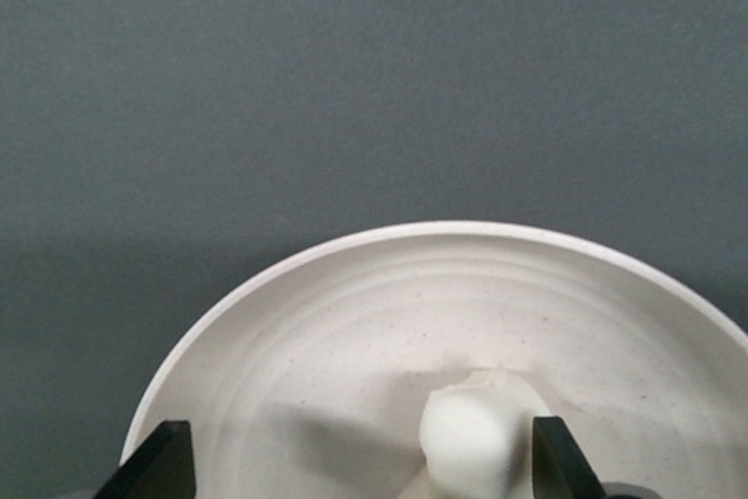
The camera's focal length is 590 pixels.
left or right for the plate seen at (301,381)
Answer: left
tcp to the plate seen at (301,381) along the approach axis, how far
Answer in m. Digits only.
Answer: 0.016
